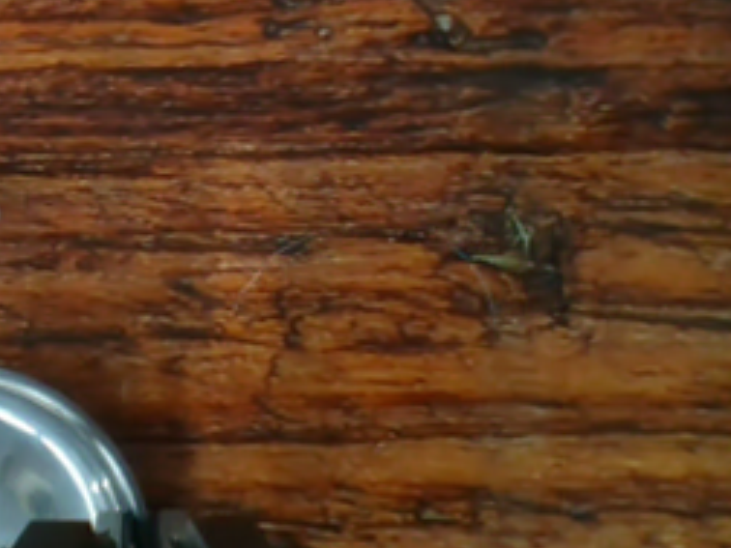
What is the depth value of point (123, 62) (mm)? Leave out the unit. 265
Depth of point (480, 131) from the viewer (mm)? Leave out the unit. 267
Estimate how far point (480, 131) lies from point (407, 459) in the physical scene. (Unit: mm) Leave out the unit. 68
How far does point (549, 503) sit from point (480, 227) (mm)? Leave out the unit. 56
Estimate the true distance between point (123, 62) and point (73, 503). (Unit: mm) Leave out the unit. 90
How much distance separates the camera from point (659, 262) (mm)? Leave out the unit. 270
